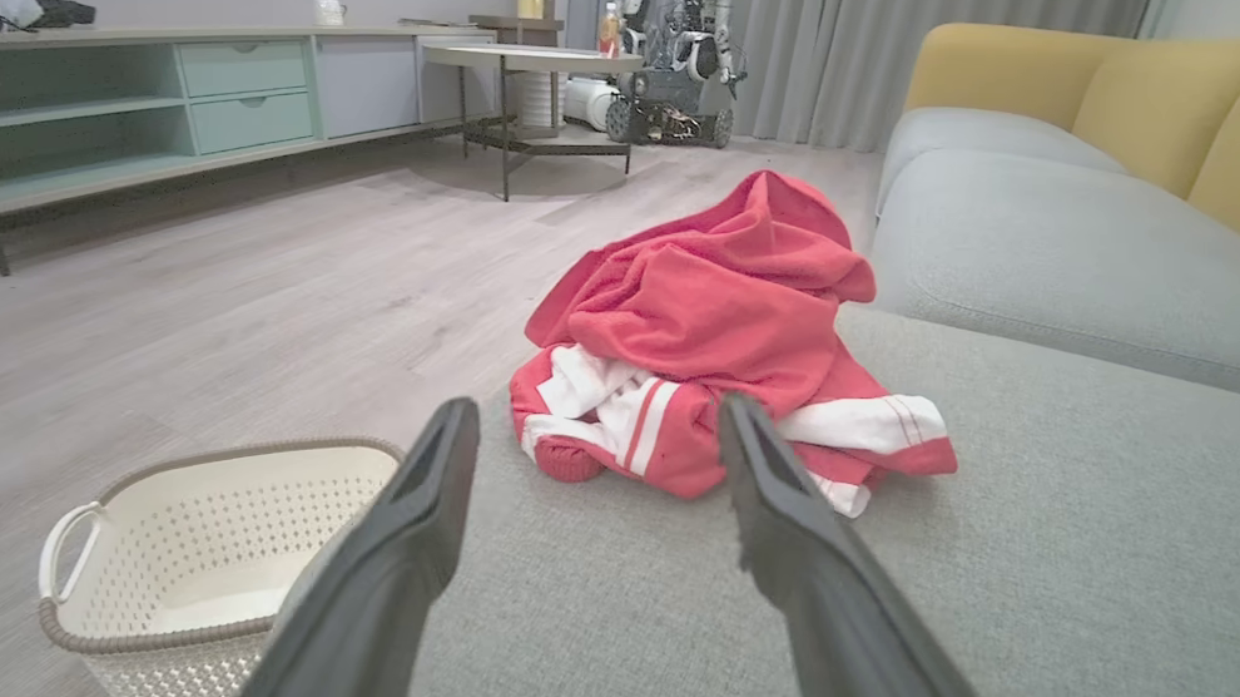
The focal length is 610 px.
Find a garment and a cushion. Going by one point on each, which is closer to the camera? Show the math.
Garment: pixel (685, 317), depth ≈ 29.7 cm
Cushion: pixel (1041, 251), depth ≈ 72.7 cm
Compare the depths: 29.7 < 72.7
Closer: garment
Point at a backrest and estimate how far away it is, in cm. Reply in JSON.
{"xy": [1170, 82], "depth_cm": 149.9}
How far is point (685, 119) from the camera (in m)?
3.236
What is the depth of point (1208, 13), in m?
2.046
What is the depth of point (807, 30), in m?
3.342
